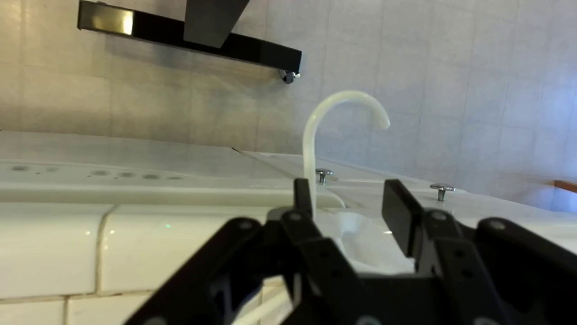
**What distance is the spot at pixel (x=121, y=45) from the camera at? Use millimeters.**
1017 mm

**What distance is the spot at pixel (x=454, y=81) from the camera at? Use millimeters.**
1424 mm

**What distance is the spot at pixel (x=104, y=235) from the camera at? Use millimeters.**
188 mm

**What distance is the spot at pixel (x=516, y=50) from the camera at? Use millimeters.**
1504 mm

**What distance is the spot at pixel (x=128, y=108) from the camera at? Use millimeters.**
1043 mm

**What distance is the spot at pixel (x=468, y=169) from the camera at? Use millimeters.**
1511 mm

